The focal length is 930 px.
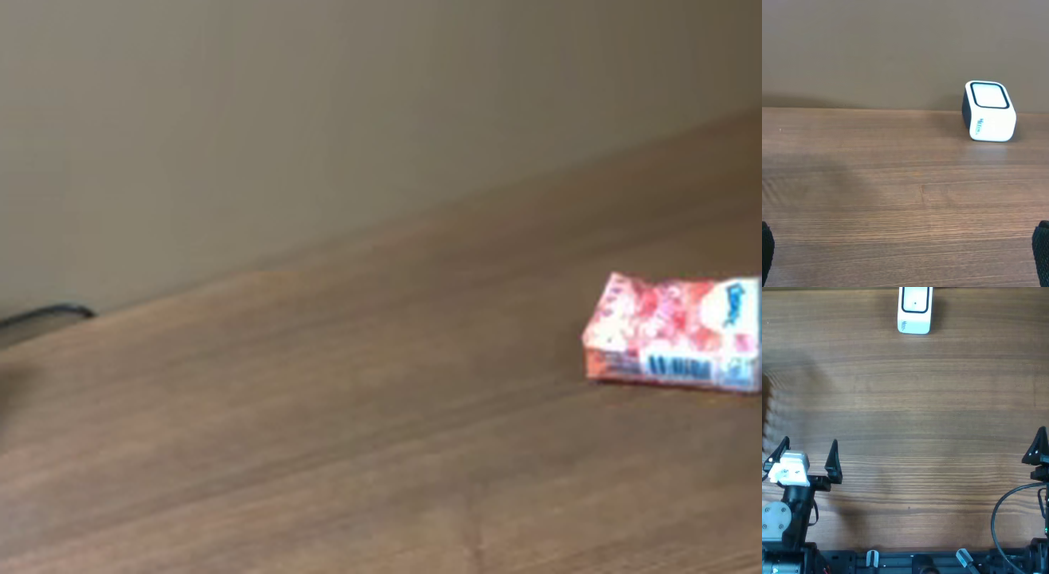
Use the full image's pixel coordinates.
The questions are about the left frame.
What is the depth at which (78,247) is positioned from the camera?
24.69 inches

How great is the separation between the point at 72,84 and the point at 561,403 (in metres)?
0.366

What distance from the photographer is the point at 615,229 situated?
0.565 m

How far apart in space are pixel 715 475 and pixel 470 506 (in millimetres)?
97

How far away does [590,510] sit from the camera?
1.204 feet

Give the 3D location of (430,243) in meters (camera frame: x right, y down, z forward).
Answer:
(0.033, -0.029, 0.609)

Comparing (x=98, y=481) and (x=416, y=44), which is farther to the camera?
(x=416, y=44)

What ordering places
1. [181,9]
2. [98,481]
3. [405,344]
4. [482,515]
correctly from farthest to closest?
[181,9], [405,344], [98,481], [482,515]

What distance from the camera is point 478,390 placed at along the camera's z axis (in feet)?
1.491

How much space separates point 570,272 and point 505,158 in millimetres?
148

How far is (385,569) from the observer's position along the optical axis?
1.202ft

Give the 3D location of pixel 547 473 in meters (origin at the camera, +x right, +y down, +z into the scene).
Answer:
(0.069, 0.077, 0.391)

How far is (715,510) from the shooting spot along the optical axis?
35.1cm

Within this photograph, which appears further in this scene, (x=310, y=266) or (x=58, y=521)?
(x=310, y=266)

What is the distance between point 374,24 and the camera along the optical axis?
1.957 ft

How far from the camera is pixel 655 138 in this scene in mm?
668

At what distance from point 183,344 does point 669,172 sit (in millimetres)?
337

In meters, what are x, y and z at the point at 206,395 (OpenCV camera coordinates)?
(-0.097, 0.060, 0.516)

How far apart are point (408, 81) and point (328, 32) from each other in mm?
64

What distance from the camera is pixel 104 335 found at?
0.615 meters

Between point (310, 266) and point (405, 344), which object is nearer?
point (405, 344)

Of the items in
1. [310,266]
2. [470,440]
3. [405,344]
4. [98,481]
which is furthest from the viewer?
[310,266]

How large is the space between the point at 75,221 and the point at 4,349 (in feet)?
0.338
